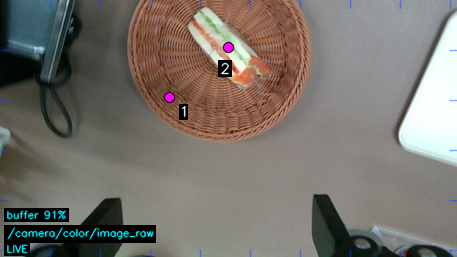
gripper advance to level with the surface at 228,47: 31.8 cm
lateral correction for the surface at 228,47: left
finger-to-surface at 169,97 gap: 43.3 cm
